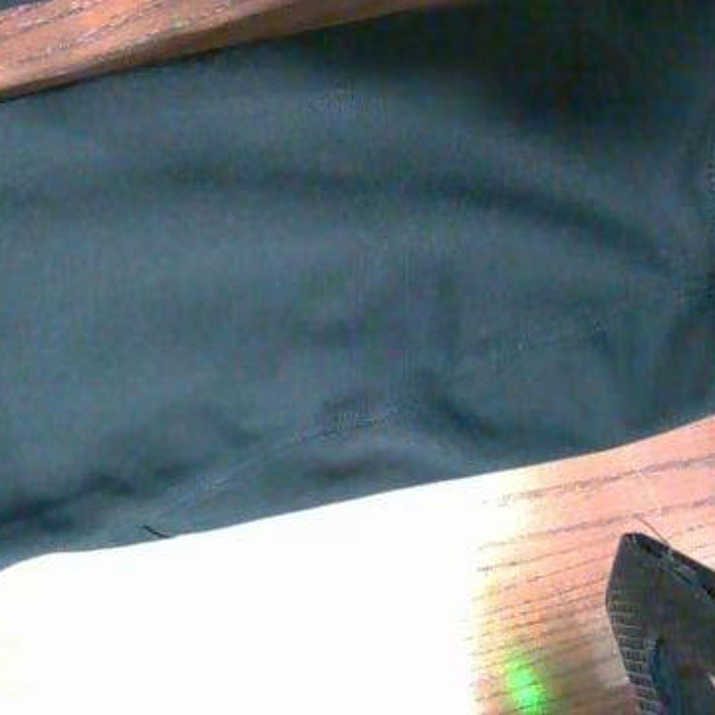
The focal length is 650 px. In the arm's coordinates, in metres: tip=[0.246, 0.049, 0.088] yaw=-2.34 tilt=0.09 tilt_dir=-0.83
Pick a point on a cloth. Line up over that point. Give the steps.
Cloth: at (255, 281)
Going straight down, the gripper lands at: (286, 358)
Error right in the picture ≈ -0.009 m
Error up in the picture ≈ 0.023 m
Picture right, in the arm's axes = (cos(yaw), sin(yaw)) = (cos(-2.34), sin(-2.34)) = (-0.696, -0.718)
Picture up, in the arm's axes = (-sin(yaw), cos(yaw)) = (0.718, -0.696)
Move = error right · picture right + error up · picture up = -0.009 · (-0.696, -0.718) + 0.023 · (0.718, -0.696) = (0.023, -0.010) m
New position = tip + move = (0.246, 0.049) + (0.023, -0.010) = (0.269, 0.039) m
Length of the move = √(0.023² + (-0.010)²) = 0.025 m
Already lined up (within 0.02 m)? 0.025 ≥ 0.02, so no
